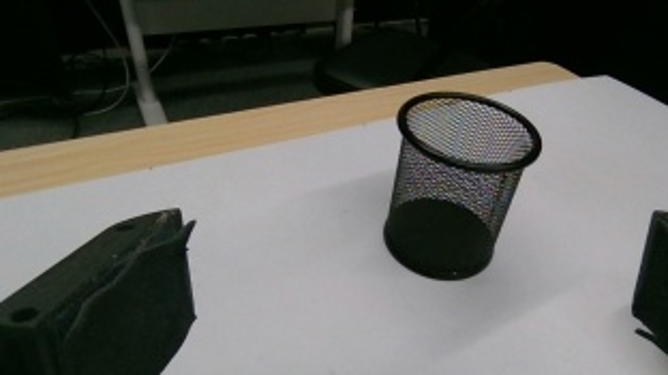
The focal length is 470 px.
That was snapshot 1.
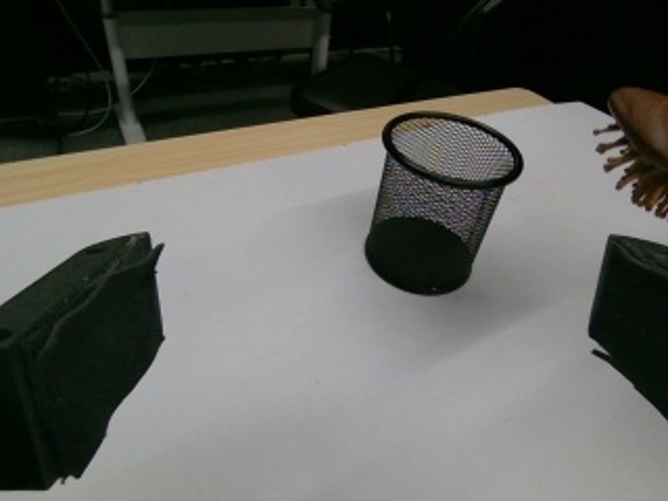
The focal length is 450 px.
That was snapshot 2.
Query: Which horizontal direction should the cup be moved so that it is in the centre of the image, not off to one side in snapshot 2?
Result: Left
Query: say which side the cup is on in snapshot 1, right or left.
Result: Right
